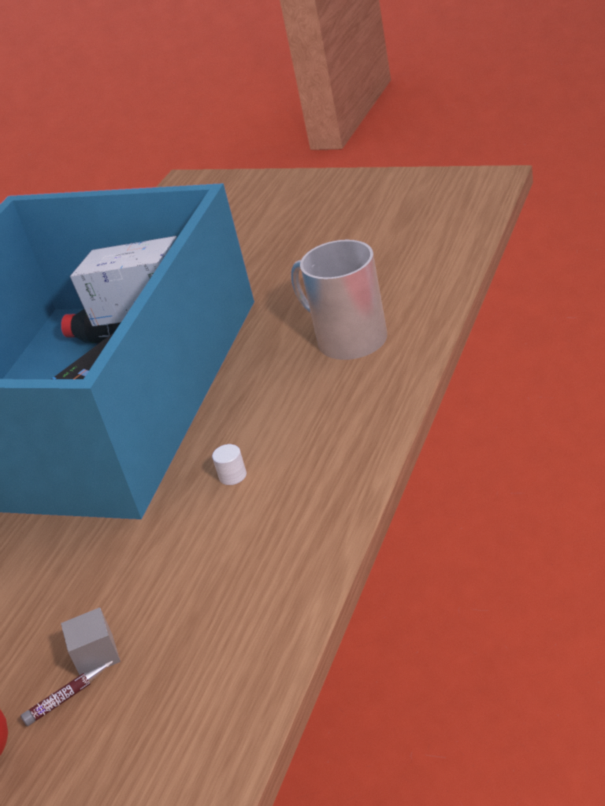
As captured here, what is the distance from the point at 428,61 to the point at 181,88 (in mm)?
964

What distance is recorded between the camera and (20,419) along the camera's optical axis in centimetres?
106.4

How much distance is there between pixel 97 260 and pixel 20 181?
104.64 inches

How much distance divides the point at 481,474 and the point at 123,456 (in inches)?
48.10

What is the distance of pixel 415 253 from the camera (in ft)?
4.672

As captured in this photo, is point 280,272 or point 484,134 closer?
point 280,272

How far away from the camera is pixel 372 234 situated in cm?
148.6

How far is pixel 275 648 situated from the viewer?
94.4 centimetres

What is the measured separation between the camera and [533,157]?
3196 mm

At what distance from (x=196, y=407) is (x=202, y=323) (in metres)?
0.098

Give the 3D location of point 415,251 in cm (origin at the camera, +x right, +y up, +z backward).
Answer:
(14.8, 19.9, -142.9)

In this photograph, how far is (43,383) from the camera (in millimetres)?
1033

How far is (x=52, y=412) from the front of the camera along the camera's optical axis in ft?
3.432

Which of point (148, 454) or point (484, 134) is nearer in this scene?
point (148, 454)

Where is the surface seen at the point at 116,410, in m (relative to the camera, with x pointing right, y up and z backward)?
(-0.181, -0.007, -1.059)

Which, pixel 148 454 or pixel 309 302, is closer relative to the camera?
pixel 148 454

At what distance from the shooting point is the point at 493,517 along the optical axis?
206.8 centimetres
